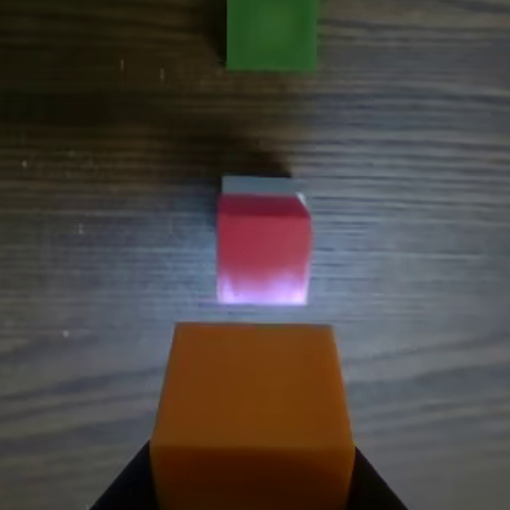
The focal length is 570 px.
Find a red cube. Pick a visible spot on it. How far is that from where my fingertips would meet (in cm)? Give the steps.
Where the fingertips would meet: pixel (243, 478), depth ≈ 9.6 cm
Red cube: pixel (264, 248), depth ≈ 15.3 cm
Ahead = object depth − fingertip depth = 15.3 − 9.6 = 5.7 cm
Right of the fingertips ≈ 0.6 cm
Down from the fingertips ≈ -4.1 cm
Distance = √(ahead² + right² + down²) = √(5.7² + 0.6² + (-4.1)²) = 7.0 cm
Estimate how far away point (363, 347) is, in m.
0.224
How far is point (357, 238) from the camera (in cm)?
21.0
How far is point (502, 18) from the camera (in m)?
0.187
